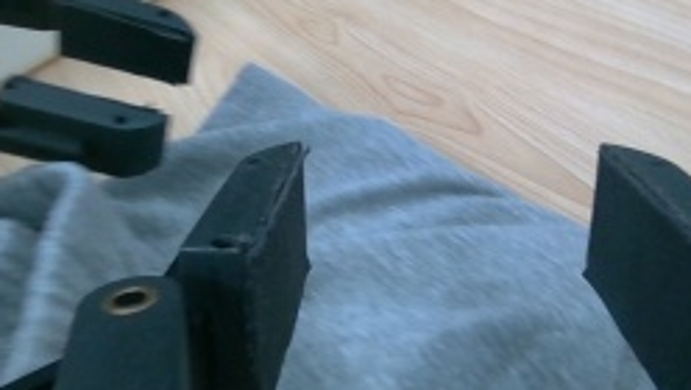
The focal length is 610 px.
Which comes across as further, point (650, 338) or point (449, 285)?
point (449, 285)

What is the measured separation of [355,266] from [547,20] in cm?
18.5

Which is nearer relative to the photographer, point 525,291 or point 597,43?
point 525,291

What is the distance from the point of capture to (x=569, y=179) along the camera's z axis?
239 mm

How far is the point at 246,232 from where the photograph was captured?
7.4 cm

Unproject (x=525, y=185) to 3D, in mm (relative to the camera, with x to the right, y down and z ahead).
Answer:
(73, -4, 242)

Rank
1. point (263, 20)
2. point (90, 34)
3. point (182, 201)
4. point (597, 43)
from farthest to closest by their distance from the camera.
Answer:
1. point (263, 20)
2. point (597, 43)
3. point (182, 201)
4. point (90, 34)

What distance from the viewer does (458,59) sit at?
293 millimetres

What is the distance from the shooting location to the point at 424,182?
0.20 metres

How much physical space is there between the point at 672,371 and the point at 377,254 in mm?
116

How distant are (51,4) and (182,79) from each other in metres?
0.04

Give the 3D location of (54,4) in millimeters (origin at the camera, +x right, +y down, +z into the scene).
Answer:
(-84, -56, 179)

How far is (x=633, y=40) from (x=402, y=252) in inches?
7.05

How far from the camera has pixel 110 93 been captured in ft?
1.07

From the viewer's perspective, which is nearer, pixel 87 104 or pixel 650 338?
pixel 650 338

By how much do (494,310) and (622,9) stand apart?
20.9 cm

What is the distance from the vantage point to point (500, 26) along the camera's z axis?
303mm

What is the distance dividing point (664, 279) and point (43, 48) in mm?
350

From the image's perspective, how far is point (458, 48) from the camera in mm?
298

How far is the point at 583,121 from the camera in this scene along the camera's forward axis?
255 millimetres

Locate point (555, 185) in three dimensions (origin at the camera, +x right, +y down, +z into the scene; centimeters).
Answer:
(8.5, -0.4, 23.9)

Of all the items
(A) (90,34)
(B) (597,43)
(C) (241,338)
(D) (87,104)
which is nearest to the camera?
(C) (241,338)

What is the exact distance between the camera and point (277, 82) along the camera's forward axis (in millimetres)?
254
